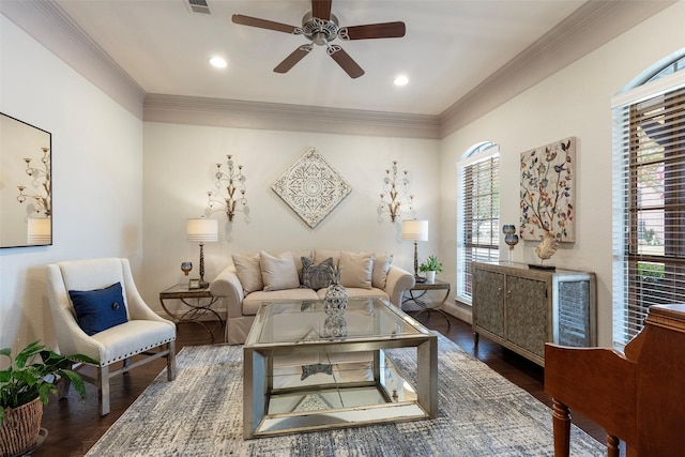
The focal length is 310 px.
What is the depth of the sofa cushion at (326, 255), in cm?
411.7
